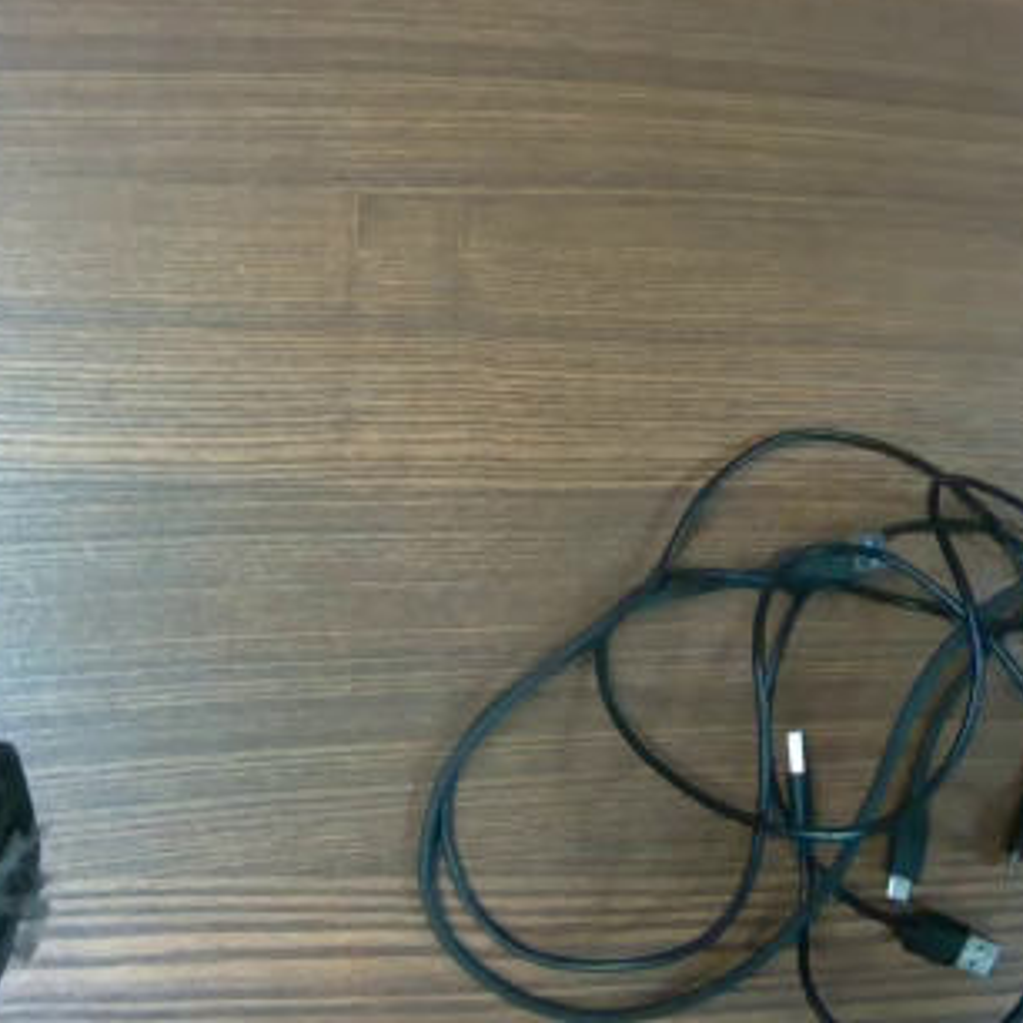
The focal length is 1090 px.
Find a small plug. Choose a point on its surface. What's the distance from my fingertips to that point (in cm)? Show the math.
Where the fingertips would meet: at (556, 807), depth ~ 9.5 cm
Small plug: at (934, 934), depth ~ 34.8 cm
Ahead = object depth - fingertip depth = 34.8 - 9.5 = 25.3 cm
Right of the fingertips ~ 11.9 cm
Down from the fingertips ~ 13.1 cm
Distance = sqrt(ahead**2 + right**2 + down**2) = sqrt(25.3**2 + 11.9**2 + 13.1**2) = 30.9 cm
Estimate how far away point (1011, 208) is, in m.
0.429
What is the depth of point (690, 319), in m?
0.390
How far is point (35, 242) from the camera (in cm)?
35.2
